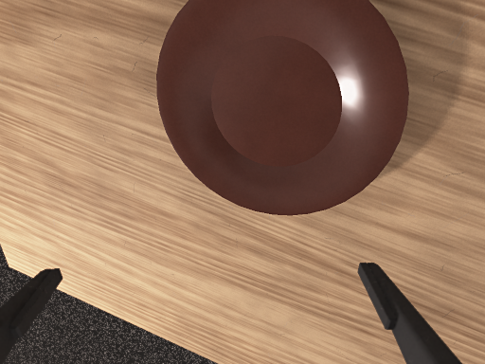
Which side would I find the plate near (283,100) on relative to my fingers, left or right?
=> right
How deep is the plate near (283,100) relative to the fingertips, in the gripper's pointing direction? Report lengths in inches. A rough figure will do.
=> 5
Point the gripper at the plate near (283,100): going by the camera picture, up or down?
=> up
